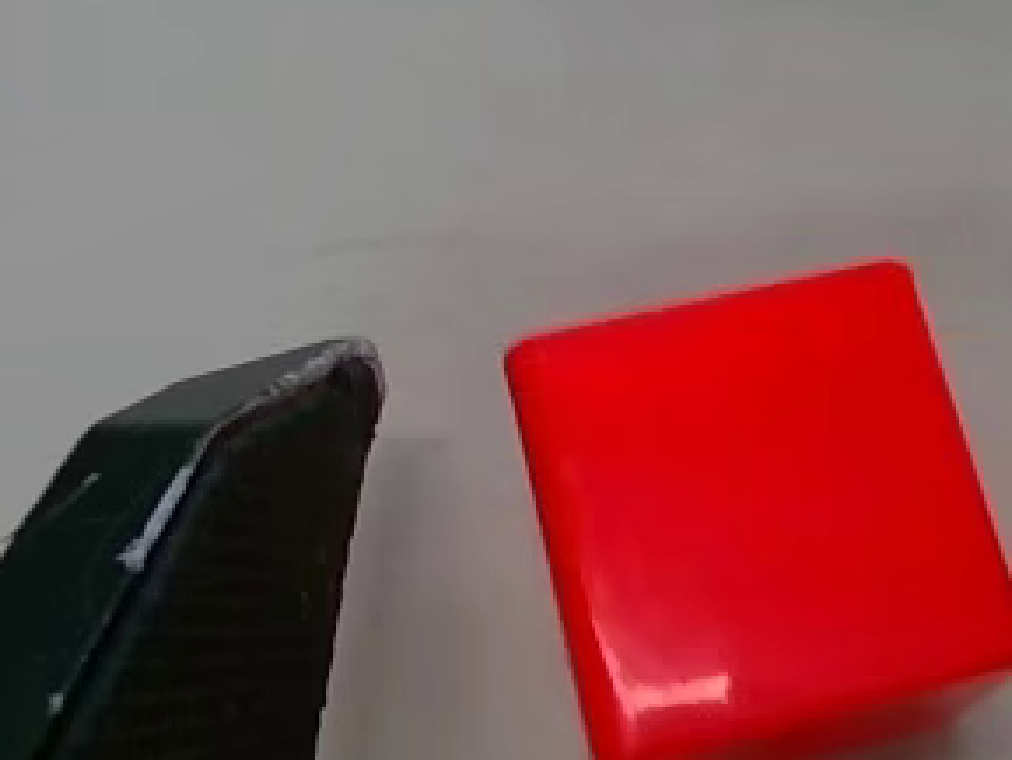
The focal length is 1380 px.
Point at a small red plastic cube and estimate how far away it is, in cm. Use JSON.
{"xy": [782, 583], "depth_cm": 8.9}
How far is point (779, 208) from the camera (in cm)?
12.6
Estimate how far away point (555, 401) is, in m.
0.09
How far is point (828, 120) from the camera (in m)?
0.13
